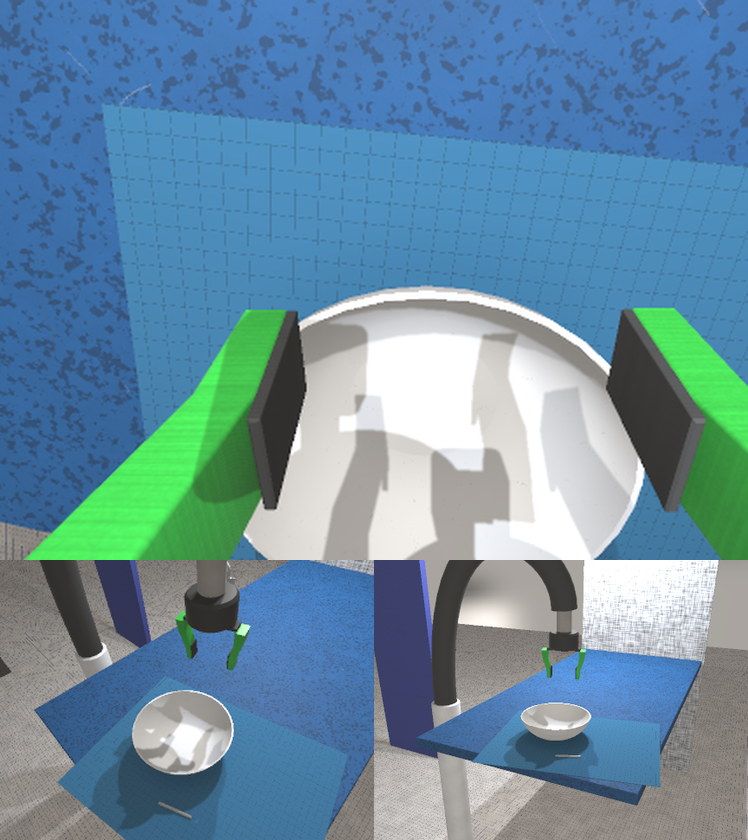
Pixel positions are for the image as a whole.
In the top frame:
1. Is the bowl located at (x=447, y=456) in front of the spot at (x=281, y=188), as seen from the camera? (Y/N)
N.
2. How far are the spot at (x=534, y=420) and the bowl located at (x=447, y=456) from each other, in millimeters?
56 mm.
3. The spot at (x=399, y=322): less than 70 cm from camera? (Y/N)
Y.
